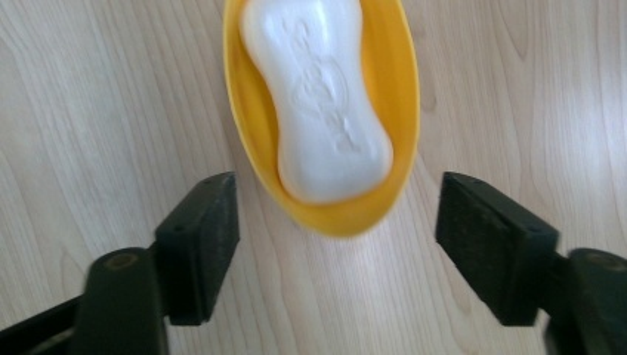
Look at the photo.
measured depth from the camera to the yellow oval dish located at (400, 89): 15 cm
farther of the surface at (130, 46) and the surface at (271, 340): the surface at (271, 340)
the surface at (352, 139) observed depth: 13 cm
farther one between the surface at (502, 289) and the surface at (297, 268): the surface at (297, 268)
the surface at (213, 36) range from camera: 17 cm
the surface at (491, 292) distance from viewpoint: 8 cm
